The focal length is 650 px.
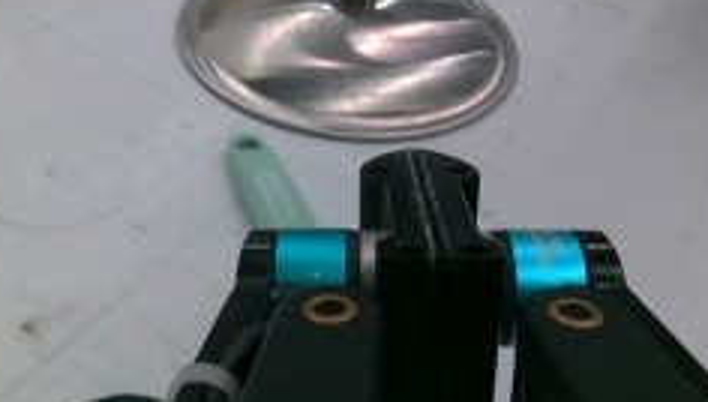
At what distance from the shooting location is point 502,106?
265mm

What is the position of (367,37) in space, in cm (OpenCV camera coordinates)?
(0.6, -7.0, 27.7)

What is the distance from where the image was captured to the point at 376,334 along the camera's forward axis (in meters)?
0.066

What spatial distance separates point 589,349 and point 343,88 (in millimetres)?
199

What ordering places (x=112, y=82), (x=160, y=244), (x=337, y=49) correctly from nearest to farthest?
(x=160, y=244) → (x=112, y=82) → (x=337, y=49)

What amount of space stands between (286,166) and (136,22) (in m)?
0.108

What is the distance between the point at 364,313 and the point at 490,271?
18mm

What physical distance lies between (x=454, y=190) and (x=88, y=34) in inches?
8.82

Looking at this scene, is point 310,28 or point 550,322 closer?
point 550,322

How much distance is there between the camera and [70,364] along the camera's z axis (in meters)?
0.166

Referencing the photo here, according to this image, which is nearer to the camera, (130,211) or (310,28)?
(130,211)

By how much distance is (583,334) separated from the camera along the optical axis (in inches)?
2.61

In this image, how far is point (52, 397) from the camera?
0.160m

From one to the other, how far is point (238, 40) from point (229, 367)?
0.218m

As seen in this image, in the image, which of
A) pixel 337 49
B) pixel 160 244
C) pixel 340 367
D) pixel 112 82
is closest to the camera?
pixel 340 367

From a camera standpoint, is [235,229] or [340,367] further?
[235,229]

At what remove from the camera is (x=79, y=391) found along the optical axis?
0.529 ft

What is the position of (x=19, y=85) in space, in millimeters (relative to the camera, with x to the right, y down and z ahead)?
(-124, -43, 239)

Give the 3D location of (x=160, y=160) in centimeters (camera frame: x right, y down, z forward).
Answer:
(-6.6, -1.4, 22.1)

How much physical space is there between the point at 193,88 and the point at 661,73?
0.208 meters

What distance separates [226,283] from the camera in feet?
0.620

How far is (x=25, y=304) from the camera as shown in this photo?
0.177 meters

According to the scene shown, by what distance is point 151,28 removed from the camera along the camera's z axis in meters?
0.275
